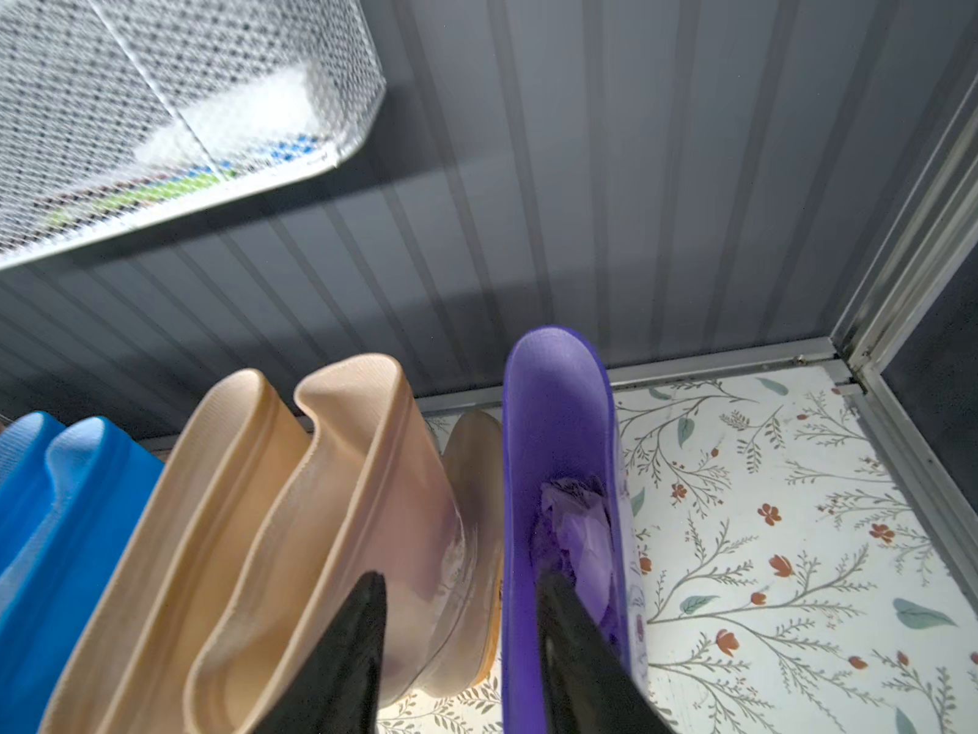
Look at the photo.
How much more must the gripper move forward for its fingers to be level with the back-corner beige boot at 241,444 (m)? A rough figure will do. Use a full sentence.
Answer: The gripper's remaining advance to be level with the back-corner beige boot at 241,444 is 0.11 metres.
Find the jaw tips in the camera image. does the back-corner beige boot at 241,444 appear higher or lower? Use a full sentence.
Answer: In the camera image, the back-corner beige boot at 241,444 appears higher than the jaw tips.
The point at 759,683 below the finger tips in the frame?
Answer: Yes.
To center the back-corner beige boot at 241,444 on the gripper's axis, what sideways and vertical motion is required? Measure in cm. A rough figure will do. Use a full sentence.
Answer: The gripper should go 12 centimetres to the left and 4 centimetres down.
